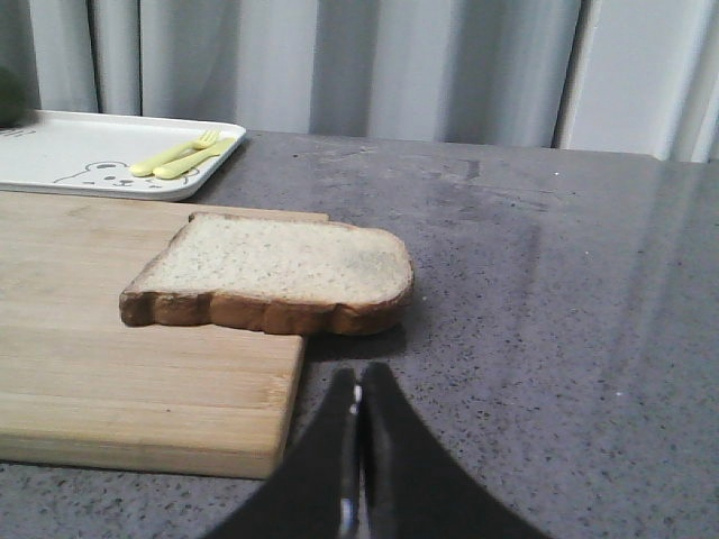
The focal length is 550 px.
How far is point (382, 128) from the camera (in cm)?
73.9
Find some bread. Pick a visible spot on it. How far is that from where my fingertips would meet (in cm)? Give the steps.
Where the fingertips would meet: pixel (370, 408), depth ≈ 11.7 cm
Bread: pixel (275, 272), depth ≈ 28.4 cm
Forward = object depth - fingertip depth = 28.4 - 11.7 = 16.7 cm
Right of the fingertips ≈ -4.4 cm
Down from the fingertips ≈ -2.4 cm
Total distance = √(forward² + right² + down²) = √(16.7² + (-4.4)² + (-2.4)²) = 17.4 cm
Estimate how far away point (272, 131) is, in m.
0.727
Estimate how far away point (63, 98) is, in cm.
71.9
